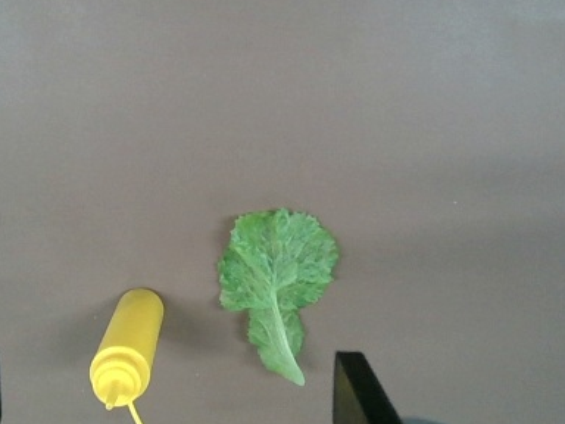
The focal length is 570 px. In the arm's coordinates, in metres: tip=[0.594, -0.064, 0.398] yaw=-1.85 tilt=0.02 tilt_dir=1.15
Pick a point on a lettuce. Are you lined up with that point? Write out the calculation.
Lettuce: pixel (275, 271)
Spot straight below the gripper: (201, 172)
Error right in the picture ≈ 0.071 m
Error up in the picture ≈ -0.095 m
Picture right, in the arm's axes = (cos(yaw), sin(yaw)) = (cos(-1.85), sin(-1.85)) = (-0.276, -0.961)
Picture up, in the arm's axes = (-sin(yaw), cos(yaw)) = (0.961, -0.276)
Move = error right × picture right + error up × picture up = 0.071 × (-0.276, -0.961) + (-0.095) × (0.961, -0.276) = (-0.111, -0.042) m
Target = tip + move = (0.594, -0.064) + (-0.111, -0.042) = (0.483, -0.106) m
Distance to move = √((-0.111)² + (-0.042)²) = 0.119 m
Lined up (within 0.02 m)? 0.119 ≥ 0.02, so no
